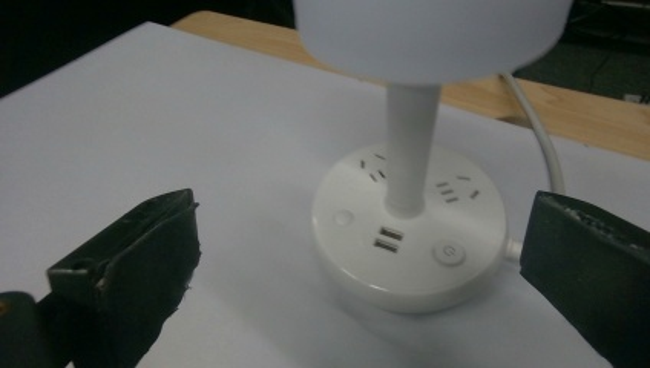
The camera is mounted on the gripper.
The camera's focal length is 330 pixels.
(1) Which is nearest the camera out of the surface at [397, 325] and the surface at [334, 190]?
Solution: The surface at [397, 325].
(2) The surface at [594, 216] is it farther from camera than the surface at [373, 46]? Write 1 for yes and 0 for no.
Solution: 0
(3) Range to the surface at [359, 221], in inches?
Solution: About 7.9 inches.
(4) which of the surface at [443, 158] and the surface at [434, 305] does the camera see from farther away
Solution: The surface at [443, 158].
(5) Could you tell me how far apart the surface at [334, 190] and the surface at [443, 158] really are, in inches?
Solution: About 3.0 inches.
